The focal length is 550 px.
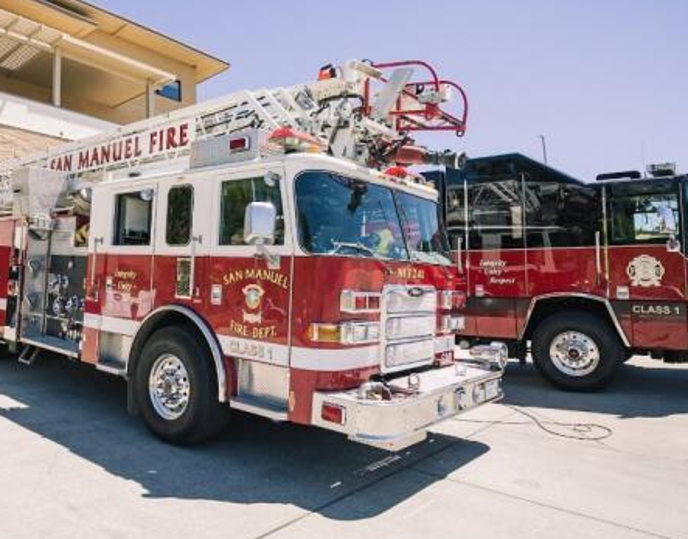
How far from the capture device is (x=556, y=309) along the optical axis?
824 centimetres

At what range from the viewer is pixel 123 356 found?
219 inches

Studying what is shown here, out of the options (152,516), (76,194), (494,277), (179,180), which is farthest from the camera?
(494,277)

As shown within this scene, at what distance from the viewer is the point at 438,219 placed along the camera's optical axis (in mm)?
5962

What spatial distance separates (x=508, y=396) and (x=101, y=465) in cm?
536

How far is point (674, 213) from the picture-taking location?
24.7 ft

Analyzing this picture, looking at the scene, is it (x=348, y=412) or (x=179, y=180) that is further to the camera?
(x=179, y=180)

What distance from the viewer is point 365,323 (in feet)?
14.0

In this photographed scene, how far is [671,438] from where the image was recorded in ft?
19.8

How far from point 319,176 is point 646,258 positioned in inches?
210

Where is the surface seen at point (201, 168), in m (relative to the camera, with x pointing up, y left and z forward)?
(0.95, 1.34, 4.98)

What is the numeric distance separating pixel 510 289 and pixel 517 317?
0.42 m

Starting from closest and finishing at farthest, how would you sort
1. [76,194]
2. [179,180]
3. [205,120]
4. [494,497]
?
1. [494,497]
2. [179,180]
3. [205,120]
4. [76,194]

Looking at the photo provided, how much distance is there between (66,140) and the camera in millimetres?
15755

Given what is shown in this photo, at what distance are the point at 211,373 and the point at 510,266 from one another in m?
5.28

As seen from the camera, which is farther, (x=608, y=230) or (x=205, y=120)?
(x=608, y=230)

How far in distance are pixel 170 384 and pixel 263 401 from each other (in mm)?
1148

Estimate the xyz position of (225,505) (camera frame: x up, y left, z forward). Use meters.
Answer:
(-1.59, 0.81, 3.78)

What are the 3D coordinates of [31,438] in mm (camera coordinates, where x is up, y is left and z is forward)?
(-1538, 2849, 4906)

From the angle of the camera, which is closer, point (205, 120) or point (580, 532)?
point (580, 532)

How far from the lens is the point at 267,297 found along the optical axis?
4.32m

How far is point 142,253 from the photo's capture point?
17.7ft

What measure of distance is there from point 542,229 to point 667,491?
4.36 meters
